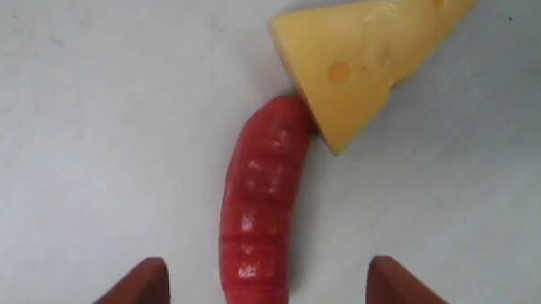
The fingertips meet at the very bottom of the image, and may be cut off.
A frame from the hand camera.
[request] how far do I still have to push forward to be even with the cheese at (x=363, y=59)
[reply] 5.0 centimeters ahead.
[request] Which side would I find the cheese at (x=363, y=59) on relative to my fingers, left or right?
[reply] Right, I think.
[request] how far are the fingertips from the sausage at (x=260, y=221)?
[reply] 4.4 centimeters in a straight line.
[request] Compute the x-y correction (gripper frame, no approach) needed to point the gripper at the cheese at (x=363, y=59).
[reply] Move 3.1 centimeters right and 5.6 centimeters up.
